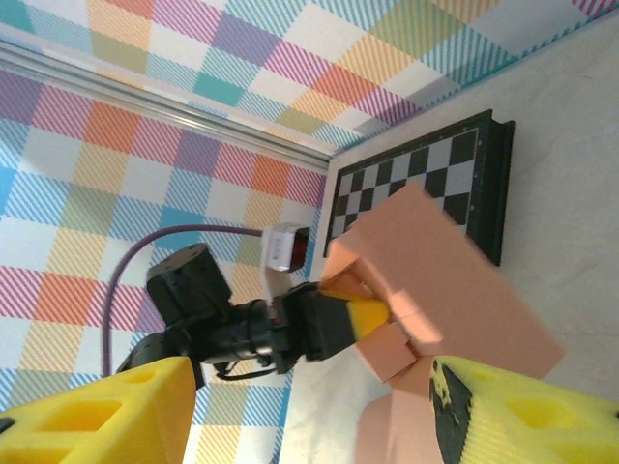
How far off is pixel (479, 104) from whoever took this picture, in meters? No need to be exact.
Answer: approximately 0.51 m
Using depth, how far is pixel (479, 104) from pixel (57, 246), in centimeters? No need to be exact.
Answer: approximately 76 cm
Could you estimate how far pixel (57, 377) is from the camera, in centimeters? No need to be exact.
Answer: approximately 69 cm
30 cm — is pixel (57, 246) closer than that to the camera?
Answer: no
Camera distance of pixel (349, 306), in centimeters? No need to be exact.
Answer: approximately 32 cm
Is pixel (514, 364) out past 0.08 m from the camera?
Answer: yes
